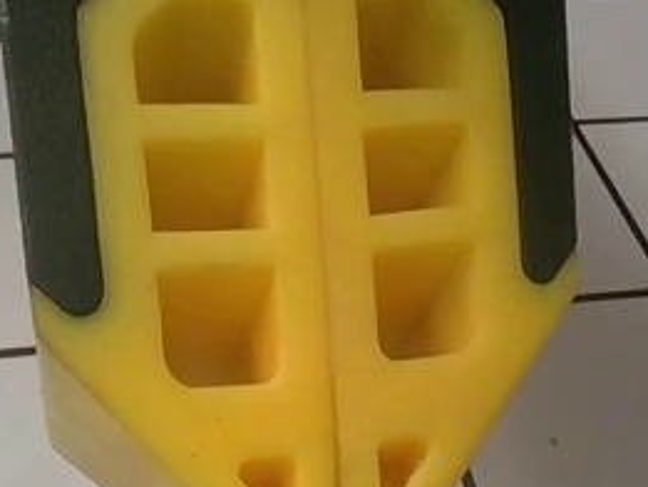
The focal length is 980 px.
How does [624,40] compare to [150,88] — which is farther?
[624,40]

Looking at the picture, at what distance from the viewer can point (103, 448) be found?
0.294ft

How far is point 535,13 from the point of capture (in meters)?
0.097

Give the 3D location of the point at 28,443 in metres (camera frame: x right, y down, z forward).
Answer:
(-0.087, 0.059, 0.284)

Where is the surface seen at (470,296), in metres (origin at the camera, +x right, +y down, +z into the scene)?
(0.014, 0.005, 0.093)

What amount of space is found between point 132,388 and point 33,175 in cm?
2.0

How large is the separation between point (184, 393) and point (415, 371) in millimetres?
21

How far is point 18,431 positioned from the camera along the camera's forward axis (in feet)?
0.942

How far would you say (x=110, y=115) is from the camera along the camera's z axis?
84 mm

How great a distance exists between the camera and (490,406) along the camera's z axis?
9.1 centimetres

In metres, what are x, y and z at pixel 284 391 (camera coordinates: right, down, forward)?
(-0.003, 0.013, 0.085)

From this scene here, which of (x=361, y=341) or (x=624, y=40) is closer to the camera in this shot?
(x=361, y=341)

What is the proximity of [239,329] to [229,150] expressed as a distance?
0.67 inches

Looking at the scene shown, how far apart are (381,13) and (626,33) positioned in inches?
16.67

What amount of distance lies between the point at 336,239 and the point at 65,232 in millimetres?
23

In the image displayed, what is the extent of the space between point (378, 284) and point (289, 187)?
0.043ft

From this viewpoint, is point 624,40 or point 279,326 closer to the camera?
point 279,326

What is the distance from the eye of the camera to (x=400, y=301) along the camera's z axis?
96 millimetres

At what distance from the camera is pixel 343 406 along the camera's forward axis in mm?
86

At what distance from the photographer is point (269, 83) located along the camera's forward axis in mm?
88

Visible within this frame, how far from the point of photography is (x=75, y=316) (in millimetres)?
82
